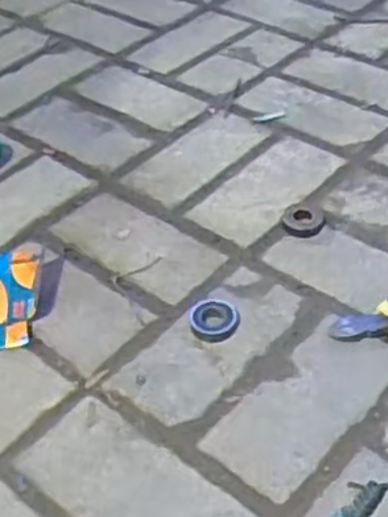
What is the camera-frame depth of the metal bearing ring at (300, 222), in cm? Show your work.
Opposite edges: (280, 220), (325, 220)
True span parallel to the image plane ~ 4.7 cm
Span in pixels = 325 - 280 = 45 px
Focal length ~ 780 px
Depth = focal length * true span / span in pixels = 780 * 4.7 / 45 = 81.5 cm
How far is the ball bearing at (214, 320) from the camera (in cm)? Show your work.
Opposite edges: (188, 320), (240, 320)
True span parallel to the image plane ~ 4.6 cm
Span in pixels = 240 - 188 = 52 px
Depth = focal length * true span / span in pixels = 780 * 4.6 / 52 = 69.0 cm
